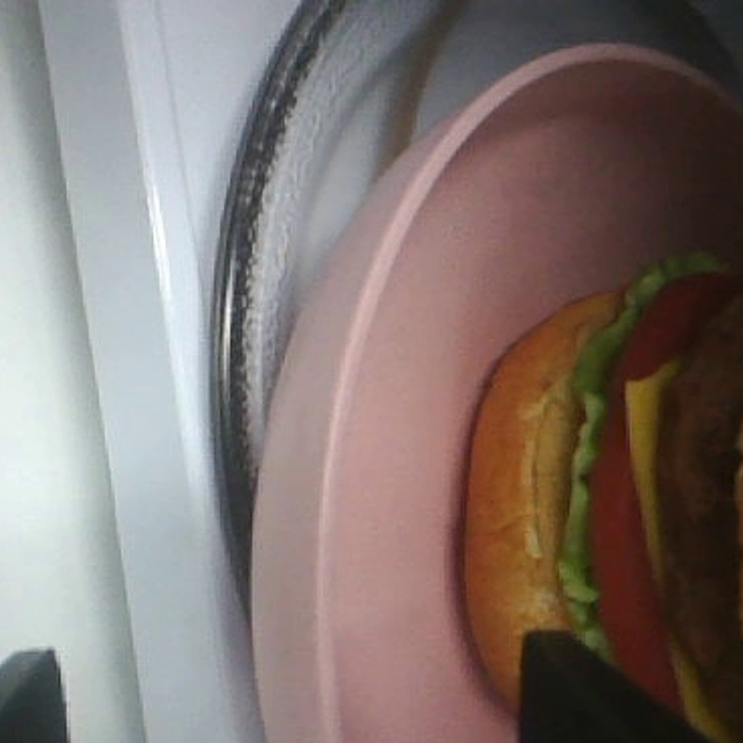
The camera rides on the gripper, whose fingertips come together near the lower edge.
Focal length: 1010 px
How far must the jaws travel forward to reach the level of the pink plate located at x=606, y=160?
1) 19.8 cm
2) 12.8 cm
2) 12.8 cm
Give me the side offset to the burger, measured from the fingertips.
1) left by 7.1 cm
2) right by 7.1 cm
2) right by 7.1 cm
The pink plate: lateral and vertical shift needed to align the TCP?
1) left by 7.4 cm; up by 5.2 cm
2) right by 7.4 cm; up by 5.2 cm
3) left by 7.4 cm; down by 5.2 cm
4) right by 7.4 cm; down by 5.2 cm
2) right by 7.4 cm; up by 5.2 cm
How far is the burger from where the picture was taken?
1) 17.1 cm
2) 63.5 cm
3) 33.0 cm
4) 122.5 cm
1) 17.1 cm
